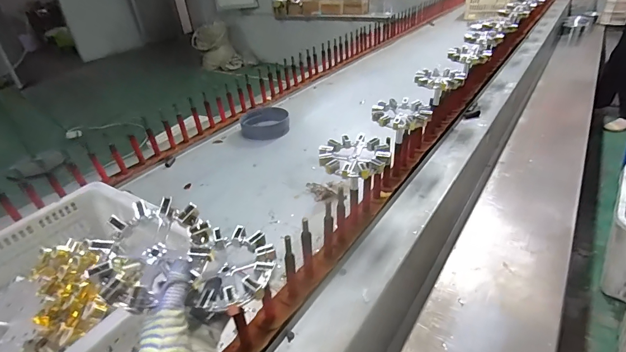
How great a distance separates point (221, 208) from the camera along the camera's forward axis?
83.3cm

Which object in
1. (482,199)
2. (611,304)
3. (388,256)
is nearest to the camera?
(388,256)

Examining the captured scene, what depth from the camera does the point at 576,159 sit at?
3.779ft

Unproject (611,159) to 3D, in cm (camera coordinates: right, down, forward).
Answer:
(174.0, -9.6, 205.8)

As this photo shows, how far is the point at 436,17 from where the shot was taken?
225.4 cm

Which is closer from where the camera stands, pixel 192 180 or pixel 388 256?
pixel 388 256

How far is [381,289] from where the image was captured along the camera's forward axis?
0.605 meters

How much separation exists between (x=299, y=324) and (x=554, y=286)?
59.9 centimetres

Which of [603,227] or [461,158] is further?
[603,227]

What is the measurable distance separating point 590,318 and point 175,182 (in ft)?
5.250

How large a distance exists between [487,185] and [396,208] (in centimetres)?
48.9

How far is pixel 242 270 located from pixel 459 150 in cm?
74.2

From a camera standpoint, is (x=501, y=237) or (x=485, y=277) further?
(x=501, y=237)

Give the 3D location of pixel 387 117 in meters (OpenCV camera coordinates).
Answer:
(0.154, -0.121, 0.733)

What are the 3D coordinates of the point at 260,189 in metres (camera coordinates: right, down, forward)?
(-0.132, 0.033, 0.890)

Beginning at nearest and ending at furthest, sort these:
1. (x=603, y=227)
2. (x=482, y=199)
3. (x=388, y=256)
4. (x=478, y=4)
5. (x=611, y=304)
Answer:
(x=388, y=256), (x=482, y=199), (x=611, y=304), (x=603, y=227), (x=478, y=4)

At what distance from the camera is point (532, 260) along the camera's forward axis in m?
0.852

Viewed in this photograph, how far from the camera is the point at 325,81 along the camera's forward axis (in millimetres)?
1477

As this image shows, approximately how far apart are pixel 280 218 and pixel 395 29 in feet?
5.176

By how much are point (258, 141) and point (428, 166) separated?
0.523 meters

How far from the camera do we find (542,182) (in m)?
1.096

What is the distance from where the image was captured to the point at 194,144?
3.662 feet

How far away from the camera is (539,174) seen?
112.7 cm
